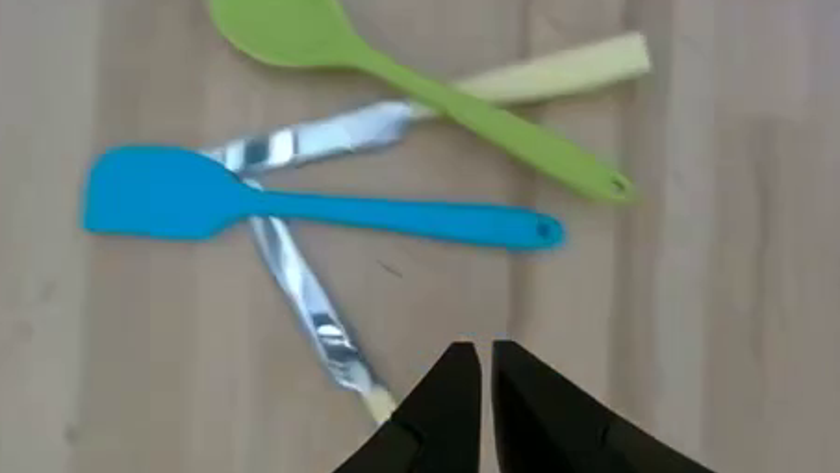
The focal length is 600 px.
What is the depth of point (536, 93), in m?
0.265
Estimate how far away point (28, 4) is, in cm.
26.0
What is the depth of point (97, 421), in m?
0.256
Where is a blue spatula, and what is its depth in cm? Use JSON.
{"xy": [195, 197], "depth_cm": 25.7}
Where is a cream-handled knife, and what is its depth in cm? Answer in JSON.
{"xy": [310, 318], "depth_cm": 26.2}
